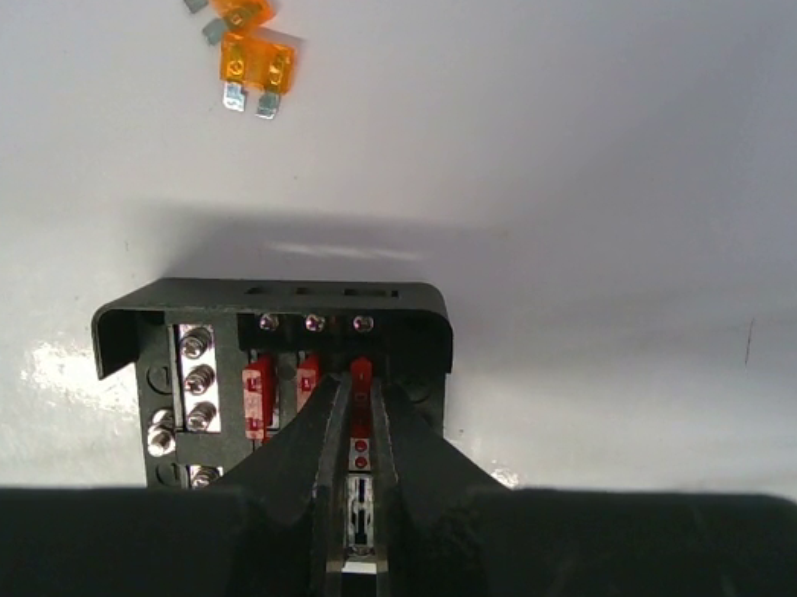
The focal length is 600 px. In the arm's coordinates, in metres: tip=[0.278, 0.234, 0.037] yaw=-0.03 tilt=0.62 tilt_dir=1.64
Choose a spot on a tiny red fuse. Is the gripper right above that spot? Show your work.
Tiny red fuse: pixel (256, 373)
Where the gripper would land: (348, 388)
Gap right in the image: about -0.024 m
Gap up in the image: about 0.002 m
Image right, in the arm's axes = (cos(yaw), sin(yaw)) = (cos(-0.03), sin(-0.03)) = (1.000, -0.030)
Image up, in the arm's axes = (-sin(yaw), cos(yaw)) = (0.030, 1.000)
Move = gap right * image right + gap up * image up = -0.024 * (1.000, -0.030) + 0.002 * (0.030, 1.000) = (-0.024, 0.003) m
Target = tip + move = (0.278, 0.234) + (-0.024, 0.003) = (0.254, 0.237) m
Distance to move = sqrt((-0.024)^2 + 0.003^2) = 0.024 m
Lined up (within 0.02 m)? 0.024 >= 0.02, so no
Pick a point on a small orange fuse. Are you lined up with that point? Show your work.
Small orange fuse: pixel (261, 64)
Where the gripper would land: (348, 388)
Gap right in the image: about -0.024 m
Gap up in the image: about 0.078 m
Image right, in the arm's axes = (cos(yaw), sin(yaw)) = (cos(-0.03), sin(-0.03)) = (1.000, -0.030)
Image up, in the arm's axes = (-sin(yaw), cos(yaw)) = (0.030, 1.000)
Move = gap right * image right + gap up * image up = -0.024 * (1.000, -0.030) + 0.078 * (0.030, 1.000) = (-0.022, 0.079) m
Target = tip + move = (0.278, 0.234) + (-0.022, 0.079) = (0.256, 0.313) m
Distance to move = sqrt((-0.022)^2 + 0.079^2) = 0.082 m
Lined up (within 0.02 m)? 0.082 >= 0.02, so no
